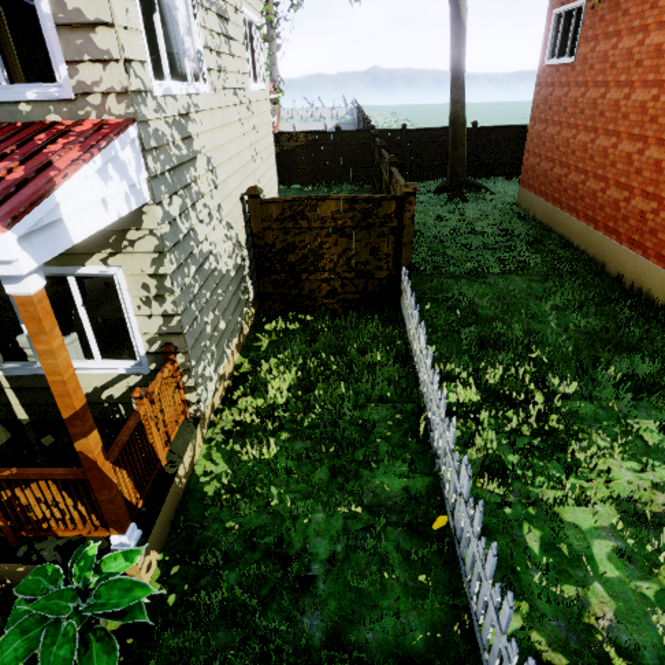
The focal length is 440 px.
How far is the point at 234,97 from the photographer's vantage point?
7.47 metres

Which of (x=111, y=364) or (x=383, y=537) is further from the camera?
(x=111, y=364)

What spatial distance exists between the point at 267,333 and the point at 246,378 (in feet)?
4.48

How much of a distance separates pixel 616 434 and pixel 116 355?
24.1ft

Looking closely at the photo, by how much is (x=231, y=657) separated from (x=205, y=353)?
3.38 metres

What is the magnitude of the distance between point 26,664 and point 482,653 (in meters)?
3.67

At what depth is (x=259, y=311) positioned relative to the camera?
9.16m

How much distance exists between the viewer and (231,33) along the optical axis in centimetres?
732

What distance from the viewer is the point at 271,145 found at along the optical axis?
11123mm

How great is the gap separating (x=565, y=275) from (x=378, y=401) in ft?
21.5

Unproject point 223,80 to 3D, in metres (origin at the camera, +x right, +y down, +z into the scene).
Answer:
(-1.72, -4.00, 6.82)

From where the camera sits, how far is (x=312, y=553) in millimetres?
4467

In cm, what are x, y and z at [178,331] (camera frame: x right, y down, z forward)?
(-179, -1, 510)

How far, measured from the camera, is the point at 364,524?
472 cm

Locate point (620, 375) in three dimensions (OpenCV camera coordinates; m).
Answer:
(4.44, 0.66, 6.74)

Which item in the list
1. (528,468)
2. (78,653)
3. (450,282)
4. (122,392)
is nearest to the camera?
(78,653)

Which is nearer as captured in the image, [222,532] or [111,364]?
[222,532]

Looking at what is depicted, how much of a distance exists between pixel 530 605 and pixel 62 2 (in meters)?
6.54

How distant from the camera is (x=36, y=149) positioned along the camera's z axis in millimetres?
3388

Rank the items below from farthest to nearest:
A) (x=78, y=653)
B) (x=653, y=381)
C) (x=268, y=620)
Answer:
(x=653, y=381) → (x=268, y=620) → (x=78, y=653)

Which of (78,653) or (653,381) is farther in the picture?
(653,381)

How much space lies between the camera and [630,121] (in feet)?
30.5

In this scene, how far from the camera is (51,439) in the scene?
5449 mm
